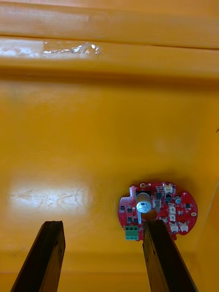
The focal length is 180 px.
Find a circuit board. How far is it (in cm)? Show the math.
Location: (159, 211)
Opposite edges: (117, 212), (197, 210)
Apparent span = √((197 - 117)² + (212 - 210)²) = 80 px
Actual span ≈ 9.0 cm
Distance = focal length · actual span / apparent span = 180 · 9.0 / 80 = 20.2 cm
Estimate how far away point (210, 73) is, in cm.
10.6
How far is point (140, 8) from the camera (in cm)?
14.8
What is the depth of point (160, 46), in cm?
10.0
